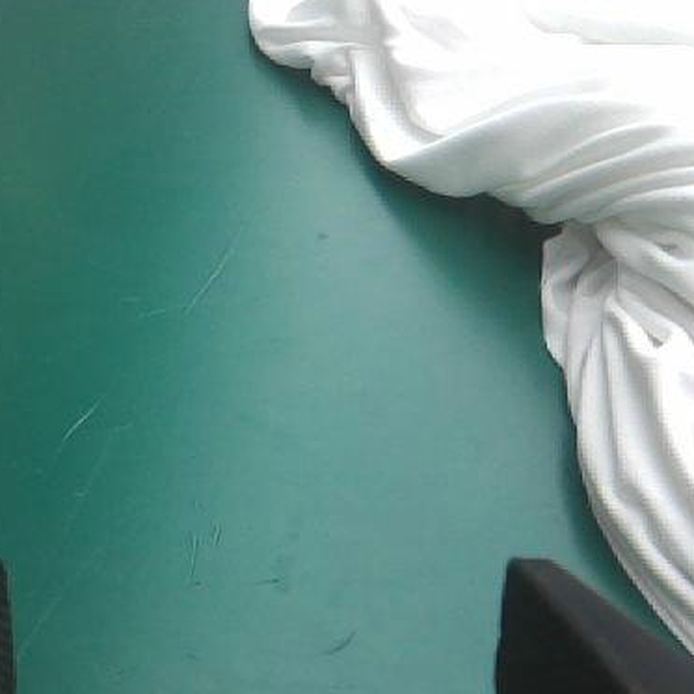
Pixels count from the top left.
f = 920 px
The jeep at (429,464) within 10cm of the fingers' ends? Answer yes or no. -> Not in this picture
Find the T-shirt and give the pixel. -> (687,224)
